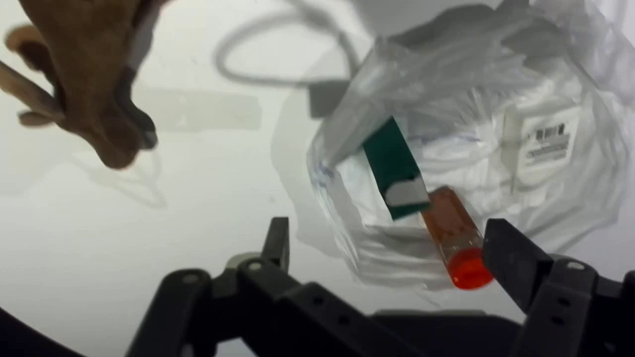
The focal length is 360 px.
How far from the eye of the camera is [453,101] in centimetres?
34.8

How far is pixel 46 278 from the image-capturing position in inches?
18.07

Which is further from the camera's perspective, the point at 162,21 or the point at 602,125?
the point at 602,125

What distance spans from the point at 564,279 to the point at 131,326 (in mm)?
576

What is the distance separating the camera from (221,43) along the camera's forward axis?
30.9 cm

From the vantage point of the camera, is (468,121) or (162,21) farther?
(468,121)

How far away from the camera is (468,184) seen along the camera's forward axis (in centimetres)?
41.2

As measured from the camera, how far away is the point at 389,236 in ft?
1.486

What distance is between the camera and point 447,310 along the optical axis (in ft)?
1.906

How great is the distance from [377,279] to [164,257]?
0.266 meters

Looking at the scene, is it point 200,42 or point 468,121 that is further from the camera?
point 468,121

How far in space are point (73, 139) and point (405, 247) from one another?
1.238 ft

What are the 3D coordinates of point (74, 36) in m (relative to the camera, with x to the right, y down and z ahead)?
(-0.168, -0.099, 0.251)

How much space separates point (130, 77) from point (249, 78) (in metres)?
0.103

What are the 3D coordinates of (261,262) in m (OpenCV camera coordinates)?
(-0.018, 0.027, 0.118)

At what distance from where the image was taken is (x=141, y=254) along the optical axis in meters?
0.449

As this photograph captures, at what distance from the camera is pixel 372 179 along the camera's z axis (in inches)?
15.88

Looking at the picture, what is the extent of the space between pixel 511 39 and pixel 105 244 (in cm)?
47.9

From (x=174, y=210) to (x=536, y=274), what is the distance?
376 millimetres

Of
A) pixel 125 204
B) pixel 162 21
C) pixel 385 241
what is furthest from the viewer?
pixel 385 241

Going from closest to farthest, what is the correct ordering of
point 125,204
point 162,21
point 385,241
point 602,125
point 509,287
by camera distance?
1. point 509,287
2. point 162,21
3. point 602,125
4. point 125,204
5. point 385,241

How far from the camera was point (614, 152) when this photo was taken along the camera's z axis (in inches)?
14.81

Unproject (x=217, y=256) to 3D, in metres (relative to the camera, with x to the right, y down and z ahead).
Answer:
(-0.129, 0.097, 0.464)
